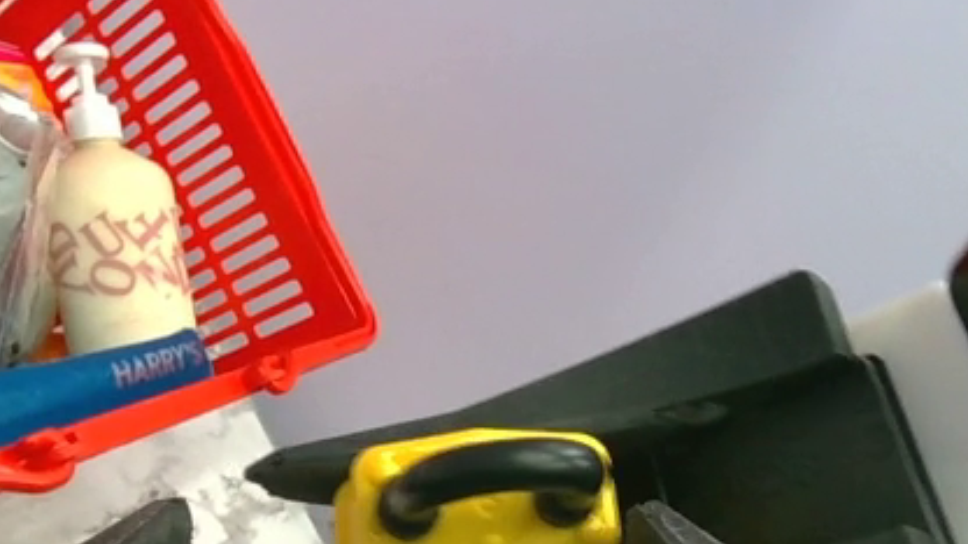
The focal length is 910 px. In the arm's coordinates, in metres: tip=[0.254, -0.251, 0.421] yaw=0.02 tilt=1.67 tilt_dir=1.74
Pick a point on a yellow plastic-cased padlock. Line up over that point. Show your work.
Yellow plastic-cased padlock: pixel (480, 528)
Going straight down, the gripper lands at: (404, 516)
Offset right in the picture ~ 0.011 m
Offset up in the picture ~ 0.002 m
Picture right, in the arm's axes = (cos(yaw), sin(yaw)) = (cos(0.02), sin(0.02)) = (1.000, 0.020)
Picture up, in the arm's axes = (-sin(yaw), cos(yaw)) = (-0.020, 1.000)
Move = offset right * picture right + offset up * picture up = 0.011 * (1.000, 0.020) + 0.002 * (-0.020, 1.000) = (0.011, 0.002) m
New position = tip + move = (0.254, -0.251) + (0.011, 0.002) = (0.265, -0.249) m
Distance to move = sqrt(0.011**2 + 0.002**2) = 0.011 m
Lined up before the move (within 0.02 m)? 0.011 < 0.02, so yes
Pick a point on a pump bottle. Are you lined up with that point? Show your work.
Pump bottle: pixel (119, 273)
Going straight down, the gripper lands at: (404, 516)
Offset right in the picture ~ 0.038 m, after correcting for the viewing angle (in raw pixels, the point is left of the landing spot)
Offset up in the picture ~ 0.346 m
Picture right, in the arm's axes = (cos(yaw), sin(yaw)) = (cos(0.02), sin(0.02)) = (1.000, 0.020)
Picture up, in the arm's axes = (-sin(yaw), cos(yaw)) = (-0.020, 1.000)
Move = offset right * picture right + offset up * picture up = 0.038 * (1.000, 0.020) + 0.346 * (-0.020, 1.000) = (0.031, 0.347) m
New position = tip + move = (0.254, -0.251) + (0.031, 0.347) = (0.285, 0.096) m
Distance to move = sqrt(0.031**2 + 0.347**2) = 0.348 m
Lined up (within 0.02 m)? 0.348 >= 0.02, so no
